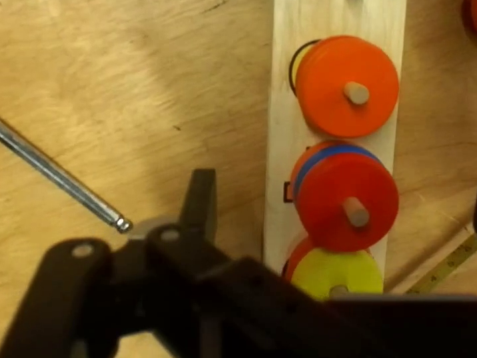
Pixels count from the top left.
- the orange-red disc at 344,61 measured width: 3.7 centimeters
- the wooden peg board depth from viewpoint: 19.2 centimeters
